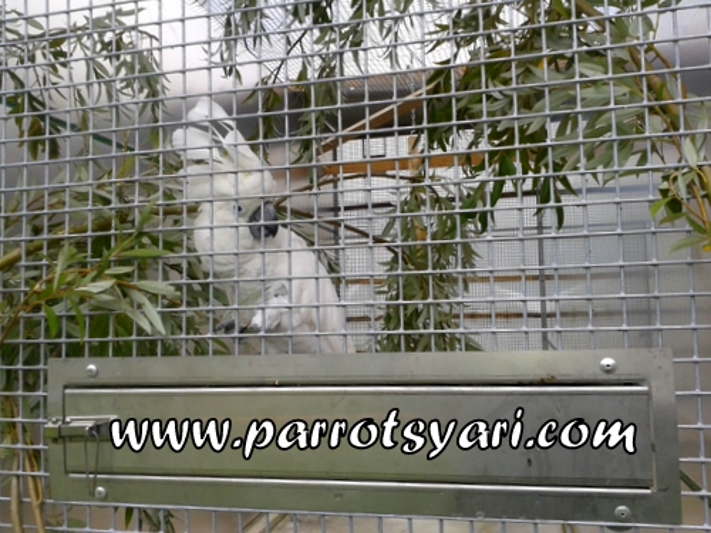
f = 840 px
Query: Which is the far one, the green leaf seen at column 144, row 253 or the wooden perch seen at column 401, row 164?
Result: wooden perch
